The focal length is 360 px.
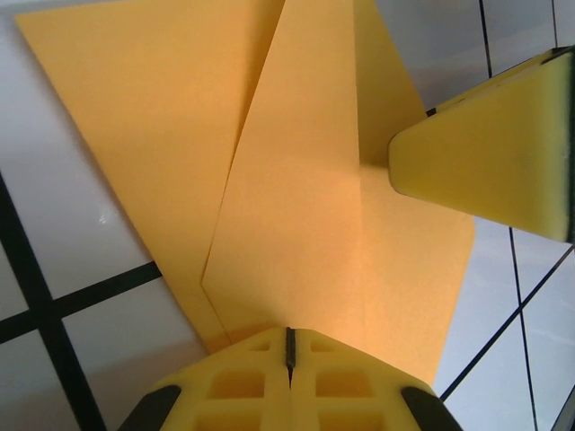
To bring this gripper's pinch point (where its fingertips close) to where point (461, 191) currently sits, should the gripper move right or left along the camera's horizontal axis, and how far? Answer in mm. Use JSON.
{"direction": "right", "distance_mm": 38}

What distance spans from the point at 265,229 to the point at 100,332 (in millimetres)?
43

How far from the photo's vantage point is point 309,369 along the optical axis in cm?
7.0

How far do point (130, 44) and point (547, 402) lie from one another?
29.6 cm

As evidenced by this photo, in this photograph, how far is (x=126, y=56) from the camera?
7.3cm

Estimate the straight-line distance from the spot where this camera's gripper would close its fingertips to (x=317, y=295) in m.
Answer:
0.016

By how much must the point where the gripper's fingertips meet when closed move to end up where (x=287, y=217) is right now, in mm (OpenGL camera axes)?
(-1, 34, 0)

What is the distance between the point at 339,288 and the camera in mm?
105

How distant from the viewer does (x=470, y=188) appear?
0.079 m

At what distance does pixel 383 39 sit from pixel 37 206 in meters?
0.106

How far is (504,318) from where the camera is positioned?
0.612ft

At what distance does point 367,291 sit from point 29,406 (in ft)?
0.288

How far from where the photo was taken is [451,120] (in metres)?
0.080

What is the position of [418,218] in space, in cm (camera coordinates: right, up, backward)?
(4.7, 0.0, -12.7)

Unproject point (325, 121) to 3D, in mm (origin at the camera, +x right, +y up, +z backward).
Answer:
(11, 27, -99)

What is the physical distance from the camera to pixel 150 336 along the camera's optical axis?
0.079m

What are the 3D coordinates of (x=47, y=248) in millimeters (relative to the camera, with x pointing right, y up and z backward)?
(-46, -6, -67)

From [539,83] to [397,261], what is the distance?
0.069 metres

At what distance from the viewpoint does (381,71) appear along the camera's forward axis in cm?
11.2

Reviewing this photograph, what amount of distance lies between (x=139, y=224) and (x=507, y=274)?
0.189m

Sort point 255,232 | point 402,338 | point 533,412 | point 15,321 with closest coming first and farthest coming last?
point 15,321 < point 255,232 < point 402,338 < point 533,412

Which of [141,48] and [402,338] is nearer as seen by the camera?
[141,48]

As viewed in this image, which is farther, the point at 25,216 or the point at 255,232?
the point at 255,232

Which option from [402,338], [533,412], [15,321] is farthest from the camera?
[533,412]

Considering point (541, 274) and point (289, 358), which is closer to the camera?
point (289, 358)

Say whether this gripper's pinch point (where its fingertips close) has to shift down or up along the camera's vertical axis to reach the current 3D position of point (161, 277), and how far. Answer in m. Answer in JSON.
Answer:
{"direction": "up", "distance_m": 0.021}

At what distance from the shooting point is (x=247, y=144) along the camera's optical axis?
87 mm
